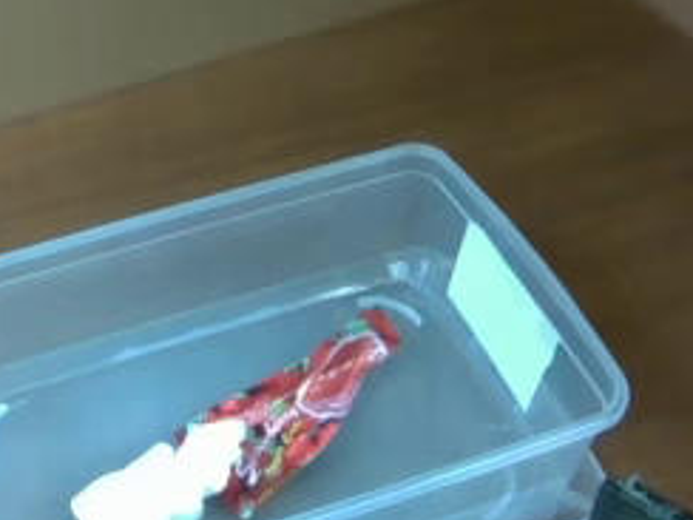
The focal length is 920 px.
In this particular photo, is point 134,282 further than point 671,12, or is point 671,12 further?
point 671,12

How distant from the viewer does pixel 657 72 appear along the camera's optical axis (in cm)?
73.2

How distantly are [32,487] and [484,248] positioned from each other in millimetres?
265

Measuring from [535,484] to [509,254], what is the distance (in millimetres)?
107

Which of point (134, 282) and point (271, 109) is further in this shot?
point (271, 109)

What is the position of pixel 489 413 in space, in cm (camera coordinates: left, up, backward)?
(-7.1, -7.9, -51.9)

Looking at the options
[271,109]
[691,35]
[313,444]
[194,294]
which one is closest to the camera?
[313,444]

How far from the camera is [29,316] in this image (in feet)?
1.577

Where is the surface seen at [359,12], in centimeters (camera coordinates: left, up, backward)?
(-0.9, 20.5, -77.1)

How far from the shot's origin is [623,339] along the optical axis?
56.5 cm

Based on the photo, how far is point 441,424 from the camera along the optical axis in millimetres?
514

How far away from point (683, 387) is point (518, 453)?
18.2cm

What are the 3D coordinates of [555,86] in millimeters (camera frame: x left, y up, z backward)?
(-148, 129, -718)

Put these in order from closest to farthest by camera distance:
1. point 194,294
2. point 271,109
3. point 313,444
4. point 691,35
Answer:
point 313,444 < point 194,294 < point 271,109 < point 691,35

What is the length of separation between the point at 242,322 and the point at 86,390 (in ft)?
0.327

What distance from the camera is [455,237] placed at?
20.27 inches

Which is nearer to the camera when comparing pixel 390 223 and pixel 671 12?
pixel 390 223

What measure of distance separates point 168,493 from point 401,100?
37.4 centimetres

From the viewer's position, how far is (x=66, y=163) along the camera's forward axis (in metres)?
0.650

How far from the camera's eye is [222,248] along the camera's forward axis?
1.662 ft

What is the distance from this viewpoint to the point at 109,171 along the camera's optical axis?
64.5cm

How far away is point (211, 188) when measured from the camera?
636mm

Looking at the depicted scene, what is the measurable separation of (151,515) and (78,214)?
0.253m
